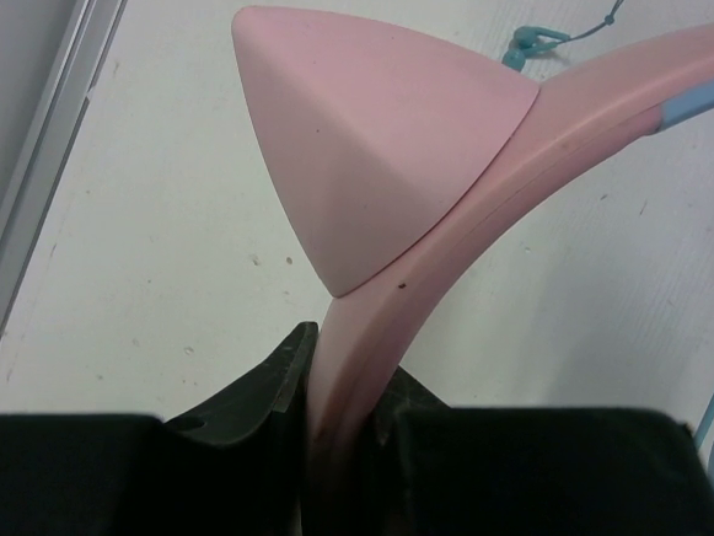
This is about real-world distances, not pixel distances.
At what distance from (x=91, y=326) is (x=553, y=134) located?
1.331ft

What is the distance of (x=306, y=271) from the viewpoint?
0.36m

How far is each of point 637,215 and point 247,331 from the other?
29.2cm

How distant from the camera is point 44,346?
394mm

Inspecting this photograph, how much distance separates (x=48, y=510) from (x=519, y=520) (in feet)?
0.10

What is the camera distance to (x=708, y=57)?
71 millimetres

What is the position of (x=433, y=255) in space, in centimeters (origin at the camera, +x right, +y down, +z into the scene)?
(1.2, -0.2, 7.7)

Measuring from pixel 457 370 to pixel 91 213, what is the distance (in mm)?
316

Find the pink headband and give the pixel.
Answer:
[548,128]

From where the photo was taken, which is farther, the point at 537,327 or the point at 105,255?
the point at 105,255

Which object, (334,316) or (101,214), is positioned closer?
(334,316)

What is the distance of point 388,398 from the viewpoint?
0.09 m

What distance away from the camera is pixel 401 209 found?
8.2cm

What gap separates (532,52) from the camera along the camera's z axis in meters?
0.34

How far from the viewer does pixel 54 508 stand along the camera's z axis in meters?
0.03

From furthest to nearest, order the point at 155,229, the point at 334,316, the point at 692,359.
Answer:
the point at 155,229
the point at 692,359
the point at 334,316

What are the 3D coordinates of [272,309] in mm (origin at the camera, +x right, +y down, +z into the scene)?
(-65, 31, 366)

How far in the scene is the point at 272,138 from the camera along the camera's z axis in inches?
3.95
